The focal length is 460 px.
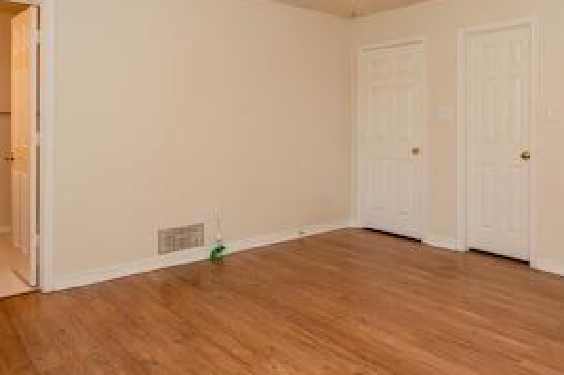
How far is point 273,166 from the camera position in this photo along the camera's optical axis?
4.83 m

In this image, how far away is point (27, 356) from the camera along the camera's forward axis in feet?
9.10

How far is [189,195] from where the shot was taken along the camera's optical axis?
14.2 ft

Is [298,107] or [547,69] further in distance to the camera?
[298,107]

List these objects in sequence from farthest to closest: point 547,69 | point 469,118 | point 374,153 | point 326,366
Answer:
point 374,153
point 469,118
point 547,69
point 326,366

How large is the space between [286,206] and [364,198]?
3.45ft

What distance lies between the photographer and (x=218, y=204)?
4.49 meters

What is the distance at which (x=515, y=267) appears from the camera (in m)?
3.92

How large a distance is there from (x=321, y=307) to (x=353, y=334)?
0.44m

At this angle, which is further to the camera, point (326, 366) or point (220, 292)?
point (220, 292)

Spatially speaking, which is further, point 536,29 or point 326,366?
point 536,29

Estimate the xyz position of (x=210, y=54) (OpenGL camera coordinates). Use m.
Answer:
(-0.64, 1.28, -4.24)

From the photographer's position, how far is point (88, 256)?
384 centimetres

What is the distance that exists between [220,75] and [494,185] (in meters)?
2.80

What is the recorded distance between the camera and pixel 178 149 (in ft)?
13.7

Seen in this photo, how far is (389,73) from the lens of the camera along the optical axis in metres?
4.93

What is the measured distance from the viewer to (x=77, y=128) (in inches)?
144

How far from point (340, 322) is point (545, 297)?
1550 mm

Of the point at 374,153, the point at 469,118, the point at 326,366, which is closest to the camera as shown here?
the point at 326,366

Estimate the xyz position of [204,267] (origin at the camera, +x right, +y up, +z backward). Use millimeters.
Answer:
(-625, -647, -4213)

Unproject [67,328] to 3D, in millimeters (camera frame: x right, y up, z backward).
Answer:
(-1266, -816, -3104)

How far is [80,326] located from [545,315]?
2.96 metres

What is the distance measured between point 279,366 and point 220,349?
40 centimetres
